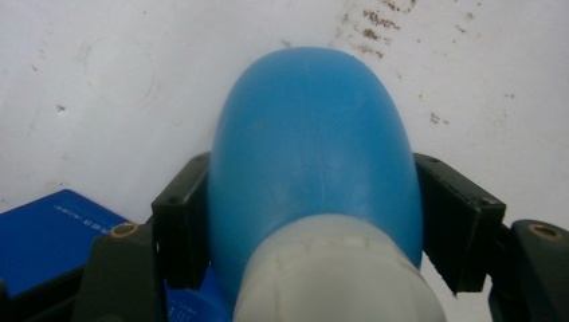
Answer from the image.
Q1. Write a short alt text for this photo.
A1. A gripper's black fingers on either side of a rounded blue object with a pale end, above a marked white surface.

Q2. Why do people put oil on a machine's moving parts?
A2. Oil reduces friction, so the parts move smoothly and wear out more slowly.

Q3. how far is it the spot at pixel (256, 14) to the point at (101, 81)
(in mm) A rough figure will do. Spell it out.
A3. one hundred twenty-four millimetres

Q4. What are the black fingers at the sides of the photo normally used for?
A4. They are normally used for gripping and holding objects.

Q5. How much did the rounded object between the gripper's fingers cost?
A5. The photo can't show what it cost.

